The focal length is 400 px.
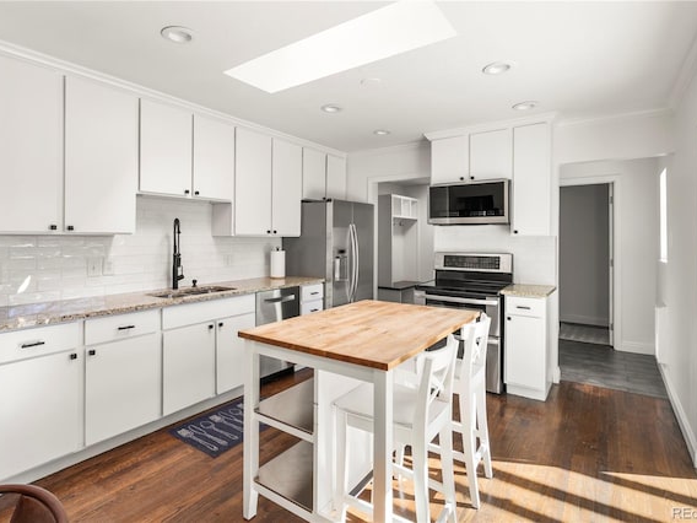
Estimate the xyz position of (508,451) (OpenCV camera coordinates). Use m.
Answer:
(1.04, 1.22, 2.57)

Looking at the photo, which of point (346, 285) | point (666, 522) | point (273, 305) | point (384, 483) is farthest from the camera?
point (346, 285)

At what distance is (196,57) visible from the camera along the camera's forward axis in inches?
99.4

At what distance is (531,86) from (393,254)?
9.22 feet

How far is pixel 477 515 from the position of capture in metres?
1.97

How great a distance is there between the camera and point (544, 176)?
11.8 feet

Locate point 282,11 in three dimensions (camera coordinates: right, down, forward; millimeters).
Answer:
(-328, -1255, 2028)

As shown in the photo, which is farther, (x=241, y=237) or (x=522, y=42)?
(x=241, y=237)

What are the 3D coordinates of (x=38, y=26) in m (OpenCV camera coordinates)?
(-1.67, -1.27, 2.21)

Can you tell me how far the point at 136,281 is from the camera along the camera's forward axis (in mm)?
3330

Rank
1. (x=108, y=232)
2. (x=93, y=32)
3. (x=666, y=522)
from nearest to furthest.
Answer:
(x=666, y=522) → (x=93, y=32) → (x=108, y=232)

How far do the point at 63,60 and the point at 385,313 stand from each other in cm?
257

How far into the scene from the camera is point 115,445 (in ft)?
8.78

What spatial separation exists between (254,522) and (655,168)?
17.4ft

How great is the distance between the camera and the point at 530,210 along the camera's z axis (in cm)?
368

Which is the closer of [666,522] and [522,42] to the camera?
[666,522]

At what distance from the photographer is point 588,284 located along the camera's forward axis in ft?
20.2

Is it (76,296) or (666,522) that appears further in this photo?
(76,296)

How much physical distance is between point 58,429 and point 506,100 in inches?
149

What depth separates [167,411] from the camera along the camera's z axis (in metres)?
2.91

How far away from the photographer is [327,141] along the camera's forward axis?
4.60 m

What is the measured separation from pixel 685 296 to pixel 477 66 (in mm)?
2105

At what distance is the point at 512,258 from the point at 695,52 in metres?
2.10
